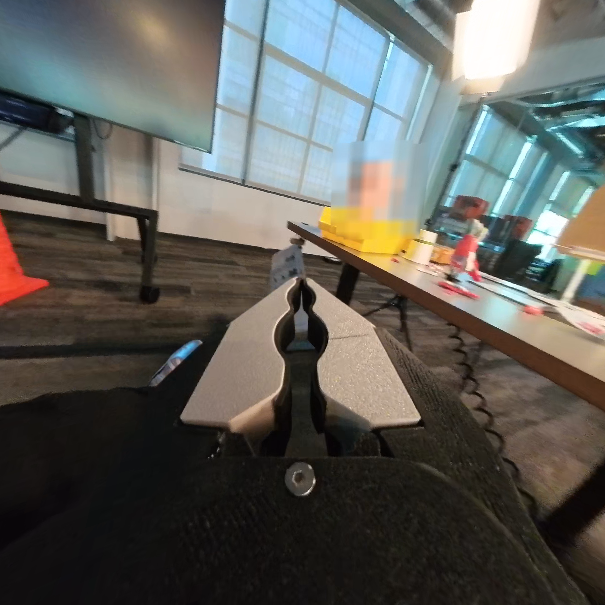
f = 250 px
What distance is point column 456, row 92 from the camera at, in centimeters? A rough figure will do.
333

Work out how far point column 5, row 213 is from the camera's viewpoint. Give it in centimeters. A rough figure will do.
235

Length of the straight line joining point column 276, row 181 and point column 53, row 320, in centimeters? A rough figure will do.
276

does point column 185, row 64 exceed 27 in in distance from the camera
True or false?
true

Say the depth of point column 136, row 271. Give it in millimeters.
1931

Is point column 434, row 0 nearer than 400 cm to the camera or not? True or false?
true

